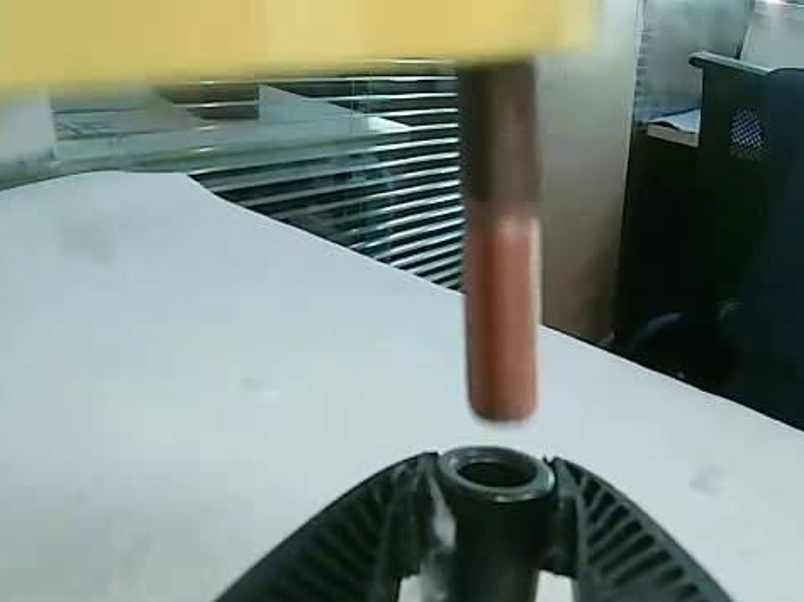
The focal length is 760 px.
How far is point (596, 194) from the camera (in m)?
1.58
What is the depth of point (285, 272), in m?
0.56
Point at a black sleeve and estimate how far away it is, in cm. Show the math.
Location: (485, 582)
Edges: (419, 567), (538, 576)
Apparent span = √((538 − 419)² + (576 − 567)²) = 119 px
True span ≈ 1.9 cm
Depth = focal length × true span ÷ apparent span = 760 × 1.9 ÷ 119 = 12.1 cm
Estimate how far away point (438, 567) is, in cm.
12.3
